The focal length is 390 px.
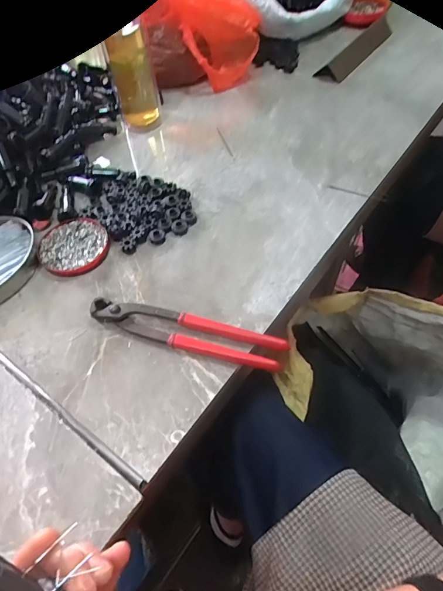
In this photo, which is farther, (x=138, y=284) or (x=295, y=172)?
(x=295, y=172)

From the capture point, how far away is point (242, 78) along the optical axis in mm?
666

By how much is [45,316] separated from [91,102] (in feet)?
1.16

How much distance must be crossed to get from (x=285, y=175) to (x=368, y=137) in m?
0.14

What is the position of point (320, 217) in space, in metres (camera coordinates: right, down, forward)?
(0.121, -0.095, 0.481)

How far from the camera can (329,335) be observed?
0.73m

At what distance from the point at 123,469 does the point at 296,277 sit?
0.844 feet

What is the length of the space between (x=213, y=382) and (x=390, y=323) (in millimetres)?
384

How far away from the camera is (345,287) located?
1.31 meters

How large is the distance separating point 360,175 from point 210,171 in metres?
0.20

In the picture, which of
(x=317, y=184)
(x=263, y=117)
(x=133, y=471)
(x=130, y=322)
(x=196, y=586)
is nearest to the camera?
(x=133, y=471)

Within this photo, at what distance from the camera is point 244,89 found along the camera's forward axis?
0.65m

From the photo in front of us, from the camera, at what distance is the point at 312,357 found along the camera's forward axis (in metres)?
0.60

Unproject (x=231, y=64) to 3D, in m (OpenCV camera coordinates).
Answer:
(0.017, -0.375, 0.642)

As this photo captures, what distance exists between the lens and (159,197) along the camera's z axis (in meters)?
0.51

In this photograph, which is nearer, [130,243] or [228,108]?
[130,243]

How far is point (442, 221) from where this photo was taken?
0.69 metres

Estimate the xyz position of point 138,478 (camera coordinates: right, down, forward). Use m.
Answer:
(-0.069, 0.152, 0.327)

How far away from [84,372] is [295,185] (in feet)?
1.13

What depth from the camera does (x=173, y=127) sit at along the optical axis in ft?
1.98

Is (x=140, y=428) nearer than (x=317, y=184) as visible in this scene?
Yes

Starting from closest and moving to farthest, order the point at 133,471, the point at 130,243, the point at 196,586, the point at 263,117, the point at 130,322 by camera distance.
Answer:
the point at 133,471 < the point at 130,322 < the point at 130,243 < the point at 263,117 < the point at 196,586

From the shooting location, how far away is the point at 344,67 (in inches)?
26.23
